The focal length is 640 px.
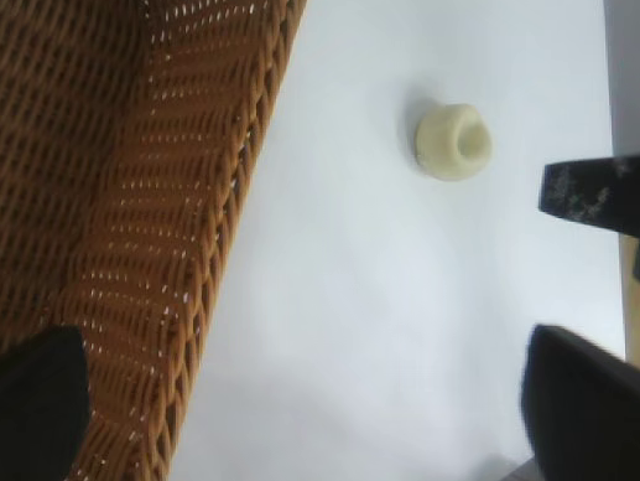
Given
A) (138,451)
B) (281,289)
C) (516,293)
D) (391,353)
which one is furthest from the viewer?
(516,293)

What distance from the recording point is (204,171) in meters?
0.260

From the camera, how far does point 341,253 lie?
16.78 inches

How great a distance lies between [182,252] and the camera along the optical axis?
0.255 metres

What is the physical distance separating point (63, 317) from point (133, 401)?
6.2 cm

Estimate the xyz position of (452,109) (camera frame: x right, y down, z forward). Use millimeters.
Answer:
(95, -94, 460)

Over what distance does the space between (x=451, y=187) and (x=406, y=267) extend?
0.078m

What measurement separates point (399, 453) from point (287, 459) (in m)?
0.106

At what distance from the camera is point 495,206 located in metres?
0.540

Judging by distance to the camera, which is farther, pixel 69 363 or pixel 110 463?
pixel 110 463

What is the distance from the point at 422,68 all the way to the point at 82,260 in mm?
291

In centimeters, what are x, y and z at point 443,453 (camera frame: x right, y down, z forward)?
(9.7, 16.7, 50.8)

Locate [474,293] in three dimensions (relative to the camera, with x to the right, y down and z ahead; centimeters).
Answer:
(12.6, 4.3, 52.5)

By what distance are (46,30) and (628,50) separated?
24.98 inches

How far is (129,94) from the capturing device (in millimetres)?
308

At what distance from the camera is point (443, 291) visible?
0.499 metres

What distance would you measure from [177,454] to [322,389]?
4.20 inches

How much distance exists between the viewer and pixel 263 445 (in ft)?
1.277

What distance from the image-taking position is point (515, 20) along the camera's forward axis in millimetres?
548

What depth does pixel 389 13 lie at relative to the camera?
0.447m

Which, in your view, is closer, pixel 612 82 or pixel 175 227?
pixel 175 227

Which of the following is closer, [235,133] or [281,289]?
[235,133]

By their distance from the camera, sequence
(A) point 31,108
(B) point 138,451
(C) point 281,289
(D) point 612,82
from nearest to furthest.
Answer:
(B) point 138,451 < (A) point 31,108 < (C) point 281,289 < (D) point 612,82
